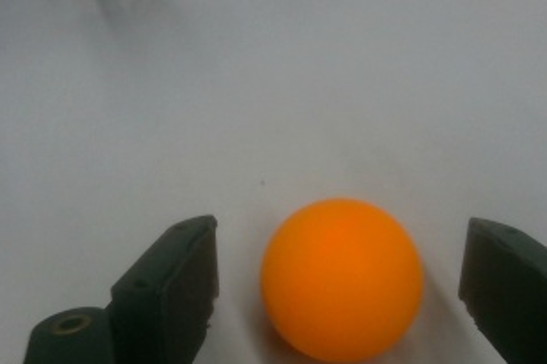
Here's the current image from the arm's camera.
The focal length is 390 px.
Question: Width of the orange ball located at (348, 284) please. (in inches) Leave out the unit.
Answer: 1.5

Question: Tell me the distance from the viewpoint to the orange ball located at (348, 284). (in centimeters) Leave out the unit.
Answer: 8.4

